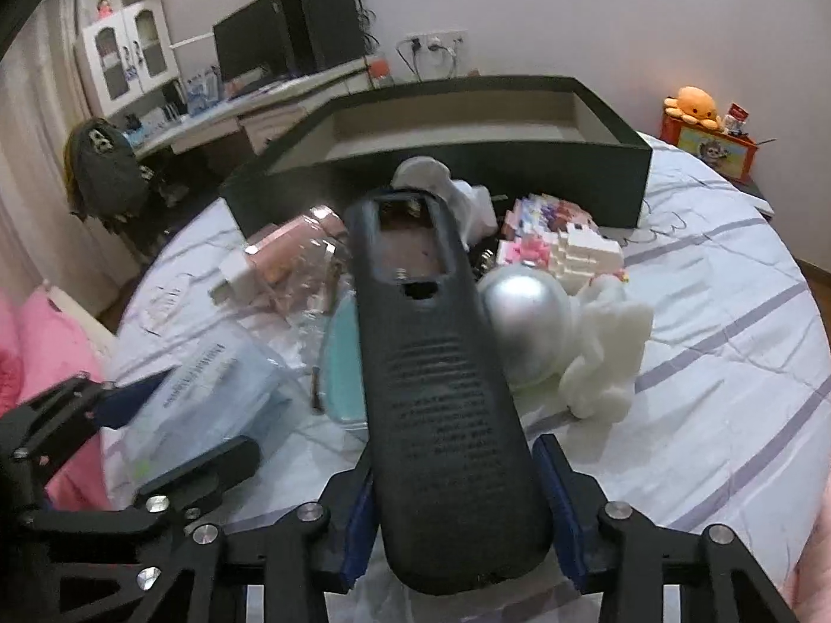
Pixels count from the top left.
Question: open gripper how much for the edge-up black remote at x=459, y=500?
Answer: 40mm

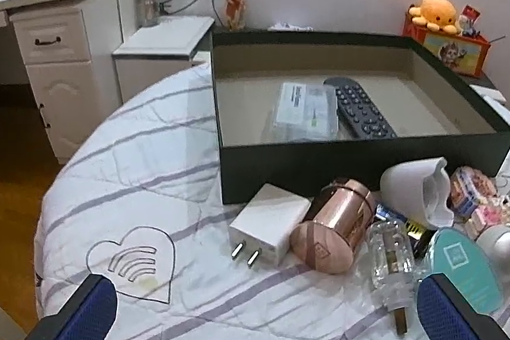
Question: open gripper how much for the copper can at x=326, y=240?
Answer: 39mm

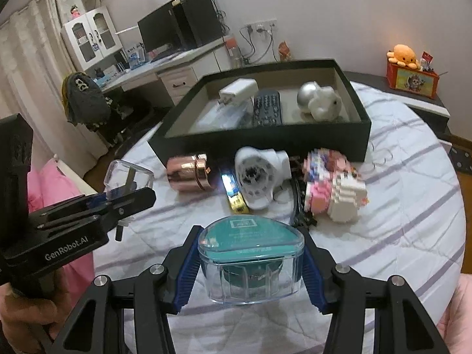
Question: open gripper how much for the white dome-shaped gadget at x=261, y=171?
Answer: 55mm

